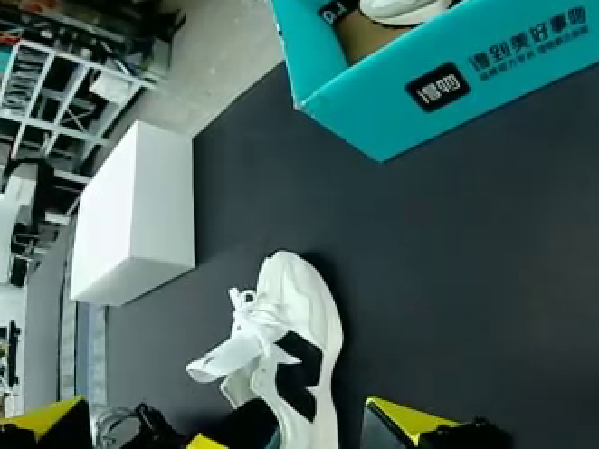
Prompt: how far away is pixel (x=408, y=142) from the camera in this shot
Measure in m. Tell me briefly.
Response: Pixel (x=408, y=142) has a depth from the camera of 0.433 meters.

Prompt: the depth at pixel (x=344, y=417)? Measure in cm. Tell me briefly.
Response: Pixel (x=344, y=417) is at a depth of 41.3 centimeters.

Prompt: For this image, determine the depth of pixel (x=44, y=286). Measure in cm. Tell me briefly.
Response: Looking through the camera, pixel (x=44, y=286) is about 171.9 centimeters away.

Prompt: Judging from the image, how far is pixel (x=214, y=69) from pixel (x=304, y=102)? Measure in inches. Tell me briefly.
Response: distance from pixel (x=214, y=69) to pixel (x=304, y=102) is roughly 96.5 inches

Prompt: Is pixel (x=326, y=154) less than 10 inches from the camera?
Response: No.

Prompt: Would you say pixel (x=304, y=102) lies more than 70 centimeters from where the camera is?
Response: No.

